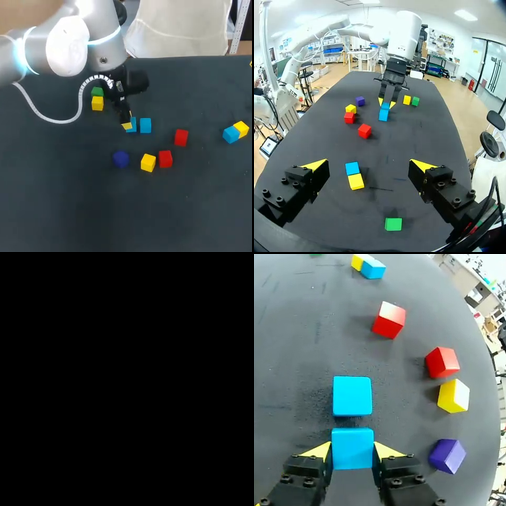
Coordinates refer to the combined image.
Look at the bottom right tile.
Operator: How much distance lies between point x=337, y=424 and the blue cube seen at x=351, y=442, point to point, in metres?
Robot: approx 0.038 metres
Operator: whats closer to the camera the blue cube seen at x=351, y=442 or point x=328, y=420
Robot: Should be the blue cube seen at x=351, y=442.
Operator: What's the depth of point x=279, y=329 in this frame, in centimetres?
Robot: Roughly 13.1 centimetres from the viewpoint.
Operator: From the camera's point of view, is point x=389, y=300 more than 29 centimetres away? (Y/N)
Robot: N
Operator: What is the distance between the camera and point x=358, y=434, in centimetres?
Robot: Its depth is about 9.4 centimetres.
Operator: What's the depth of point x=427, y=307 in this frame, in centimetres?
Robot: It's roughly 23.2 centimetres from the lens.
